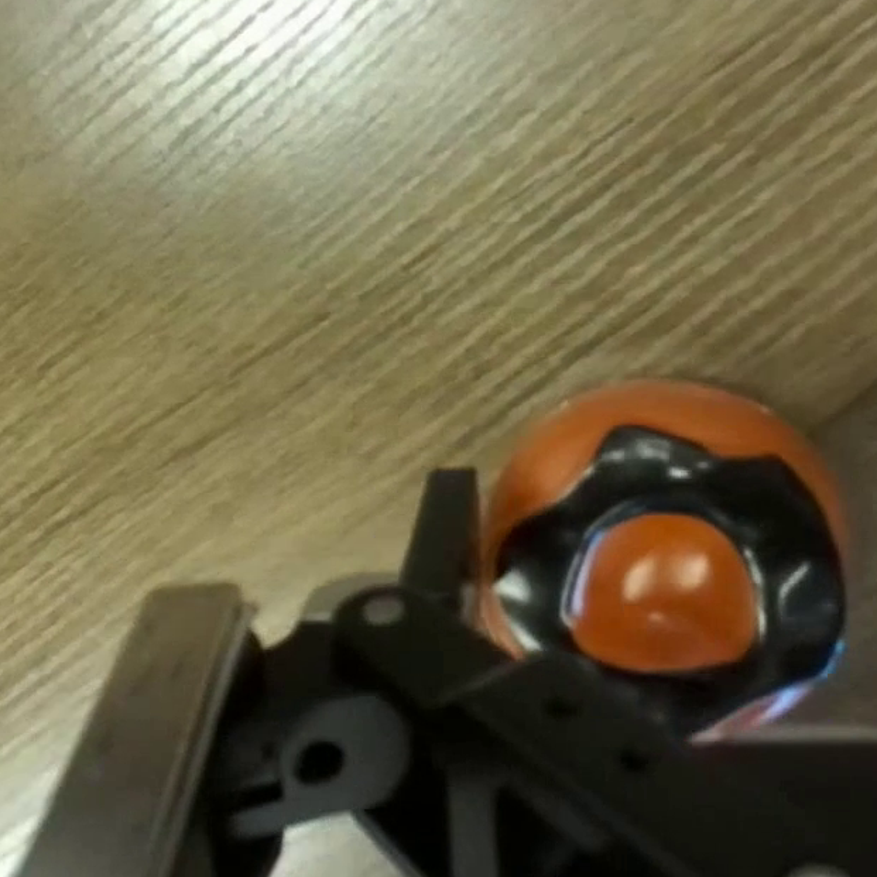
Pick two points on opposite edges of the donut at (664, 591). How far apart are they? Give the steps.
Physical span ≈ 5.5 cm
Edge pixels: (504, 465), (843, 626)
Span in the image = sqrt((843 - 504)^2 + (626 - 465)^2) = 375 px
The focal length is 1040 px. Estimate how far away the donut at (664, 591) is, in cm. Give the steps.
Depth = focal length * physical span / span in the image = 1040 * 5.5 / 375 = 15.3 cm
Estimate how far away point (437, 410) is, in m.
0.192
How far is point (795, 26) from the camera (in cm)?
16.6
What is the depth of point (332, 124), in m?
0.181
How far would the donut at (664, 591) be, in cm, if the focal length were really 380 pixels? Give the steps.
Depth = focal length * physical span / span in the image = 380 * 5.5 / 375 = 5.6 cm
